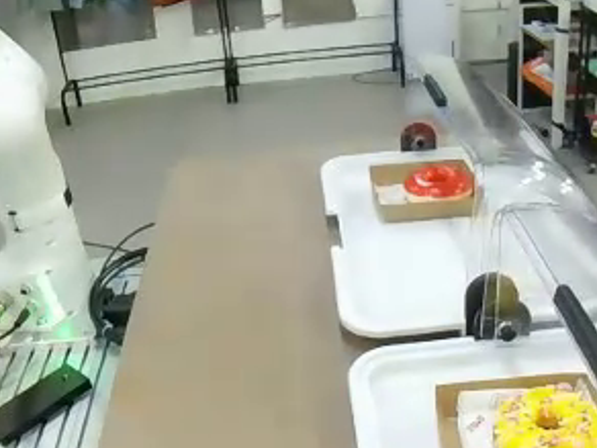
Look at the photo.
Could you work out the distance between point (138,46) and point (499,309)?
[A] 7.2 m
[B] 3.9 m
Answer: [B]
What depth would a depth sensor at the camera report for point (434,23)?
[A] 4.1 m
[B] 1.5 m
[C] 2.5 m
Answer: [A]
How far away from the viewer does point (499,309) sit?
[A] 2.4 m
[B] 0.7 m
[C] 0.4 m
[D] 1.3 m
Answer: [B]
